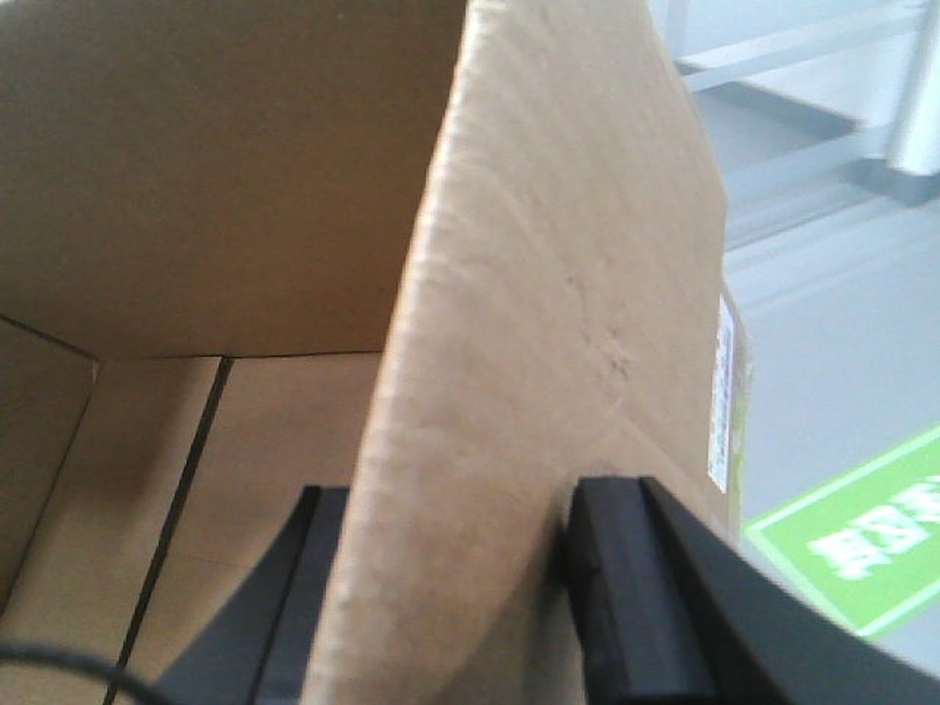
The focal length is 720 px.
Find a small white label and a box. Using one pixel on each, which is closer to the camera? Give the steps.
Small white label: pixel (720, 439), depth ≈ 21.6 cm
Box: pixel (232, 175), depth ≈ 24.7 cm
Comparison: 21.6 < 24.7
Closer to the camera: small white label
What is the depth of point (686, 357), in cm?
18.0
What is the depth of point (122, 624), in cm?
36.7
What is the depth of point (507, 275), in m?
0.100
